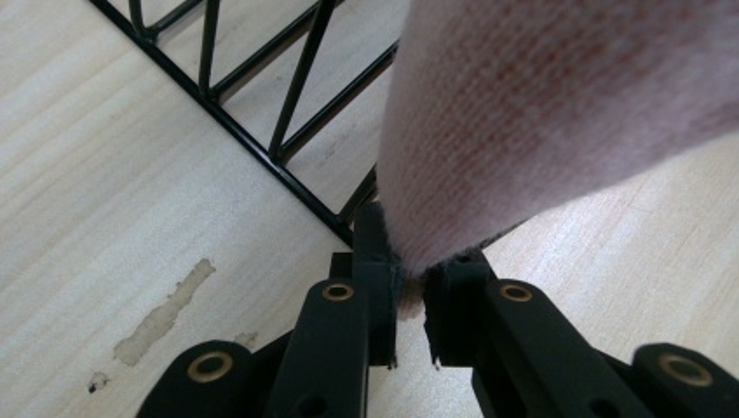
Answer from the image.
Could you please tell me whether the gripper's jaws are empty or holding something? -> The jaws are holding something between their tips.
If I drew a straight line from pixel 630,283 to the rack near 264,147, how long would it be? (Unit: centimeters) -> 14.3 cm
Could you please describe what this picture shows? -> A black gripper is pinching a piece of soft pink fabric above a pale wooden surface, with a black wire rack lying behind it.
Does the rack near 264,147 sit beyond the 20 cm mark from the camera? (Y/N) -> N
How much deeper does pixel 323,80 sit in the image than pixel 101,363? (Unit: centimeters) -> 2.5 cm
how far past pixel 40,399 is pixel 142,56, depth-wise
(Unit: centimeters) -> 2.3 cm
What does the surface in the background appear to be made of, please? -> Light-coloured wood
